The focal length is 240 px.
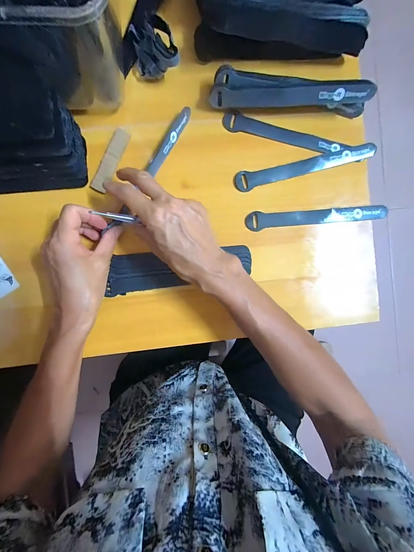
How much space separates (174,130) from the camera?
12.33 inches

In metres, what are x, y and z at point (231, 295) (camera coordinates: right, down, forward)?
(0.025, 0.020, 0.245)

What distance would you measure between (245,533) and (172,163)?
1.235ft

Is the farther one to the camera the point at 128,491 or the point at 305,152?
the point at 305,152

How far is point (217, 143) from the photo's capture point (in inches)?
12.98

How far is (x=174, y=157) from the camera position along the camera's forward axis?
0.32m

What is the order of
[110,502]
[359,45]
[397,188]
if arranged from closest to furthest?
[110,502] → [359,45] → [397,188]

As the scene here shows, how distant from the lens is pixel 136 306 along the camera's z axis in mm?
328

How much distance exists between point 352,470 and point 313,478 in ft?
0.12

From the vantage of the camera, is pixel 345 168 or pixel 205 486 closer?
pixel 205 486

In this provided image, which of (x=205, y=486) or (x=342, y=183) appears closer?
(x=205, y=486)

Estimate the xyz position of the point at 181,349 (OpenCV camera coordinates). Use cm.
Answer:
(-5.2, 15.2, 49.7)

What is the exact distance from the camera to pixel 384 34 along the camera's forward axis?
3.537 ft

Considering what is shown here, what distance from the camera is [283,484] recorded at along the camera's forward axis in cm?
20.6

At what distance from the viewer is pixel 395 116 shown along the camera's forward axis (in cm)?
115.9

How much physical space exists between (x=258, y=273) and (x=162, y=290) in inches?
5.28

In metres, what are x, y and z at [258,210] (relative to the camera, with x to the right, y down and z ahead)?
(0.071, -0.090, 0.329)

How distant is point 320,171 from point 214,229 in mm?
173

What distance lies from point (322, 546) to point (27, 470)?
27.7 cm

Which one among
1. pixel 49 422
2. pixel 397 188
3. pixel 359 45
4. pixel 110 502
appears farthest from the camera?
pixel 397 188

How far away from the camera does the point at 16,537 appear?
20.5 cm

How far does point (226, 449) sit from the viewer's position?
235 millimetres

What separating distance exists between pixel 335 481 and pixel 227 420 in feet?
0.34
